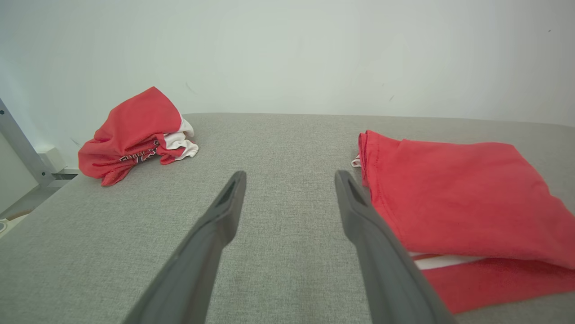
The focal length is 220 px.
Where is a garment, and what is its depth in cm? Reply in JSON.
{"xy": [144, 131], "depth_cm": 29.2}
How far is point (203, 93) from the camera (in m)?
0.631
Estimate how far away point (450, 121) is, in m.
0.444
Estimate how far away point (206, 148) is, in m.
0.340
